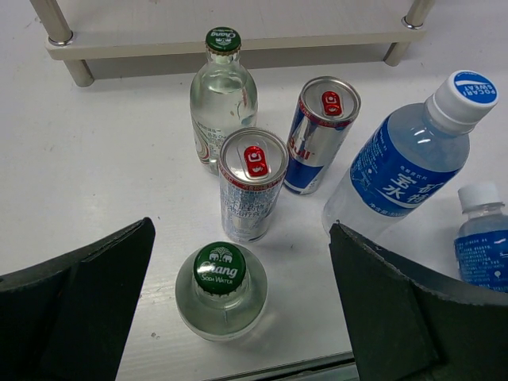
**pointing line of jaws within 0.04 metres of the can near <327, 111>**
No.

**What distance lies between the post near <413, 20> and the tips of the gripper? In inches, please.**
Close to 16.9 inches.

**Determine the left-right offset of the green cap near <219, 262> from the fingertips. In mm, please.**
Just about 11 millimetres to the left.

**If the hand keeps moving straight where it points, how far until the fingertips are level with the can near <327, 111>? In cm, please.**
Something like 13.4 centimetres.

